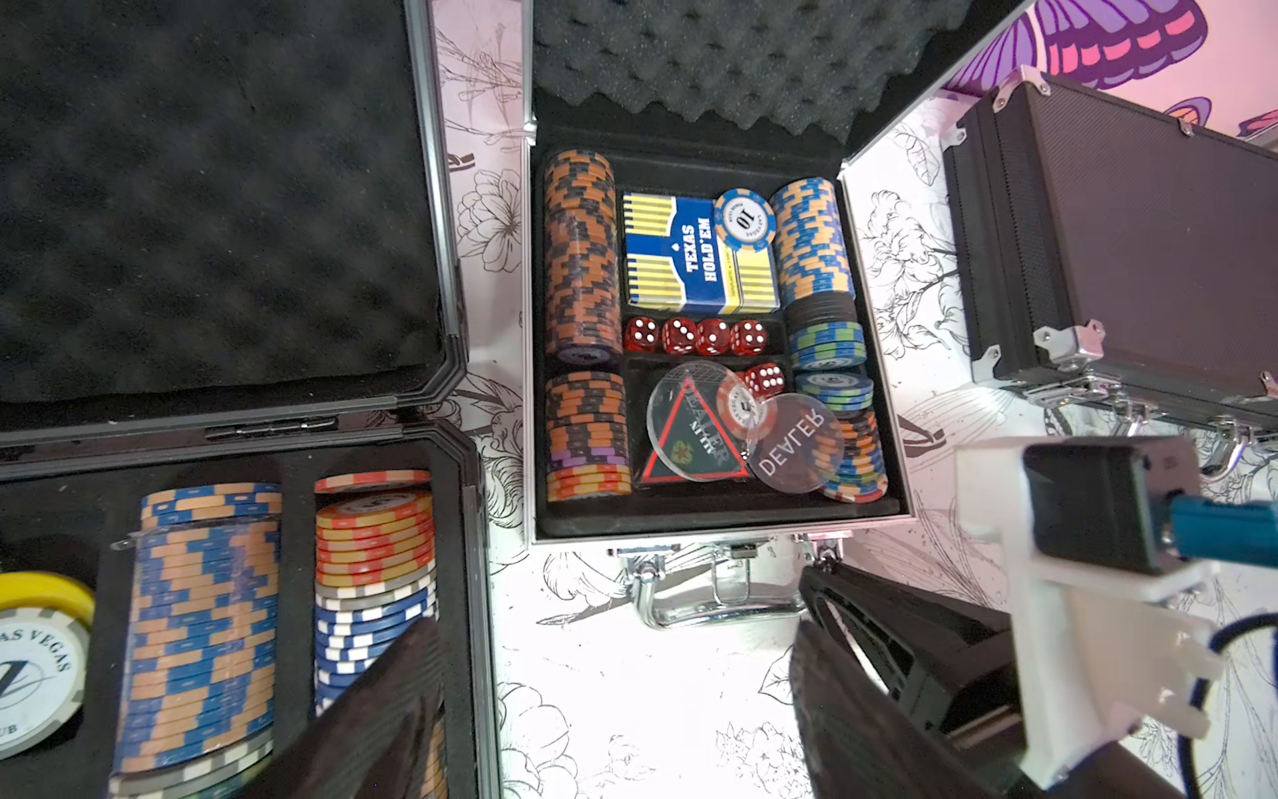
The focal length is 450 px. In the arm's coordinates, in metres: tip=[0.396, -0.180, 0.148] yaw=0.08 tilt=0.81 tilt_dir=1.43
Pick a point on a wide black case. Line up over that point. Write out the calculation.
Wide black case: at (223, 176)
Spot straight below the gripper: (557, 591)
Offset right in the picture ≈ -0.128 m
Offset up in the picture ≈ 0.133 m
Picture right, in the arm's axes = (cos(yaw), sin(yaw)) = (cos(0.08), sin(0.08)) = (0.997, 0.080)
Picture up, in the arm's axes = (-sin(yaw), cos(yaw)) = (-0.080, 0.997)
Move = offset right × picture right + offset up × picture up = -0.128 × (0.997, 0.080) + 0.133 × (-0.080, 0.997) = (-0.138, 0.122) m
New position = tip + move = (0.396, -0.180) + (-0.138, 0.122) = (0.258, -0.058) m
Length of the move = √((-0.138)² + 0.122²) = 0.184 m
Lined up before the move (within 0.02 m)? 0.184 ≥ 0.02, so no
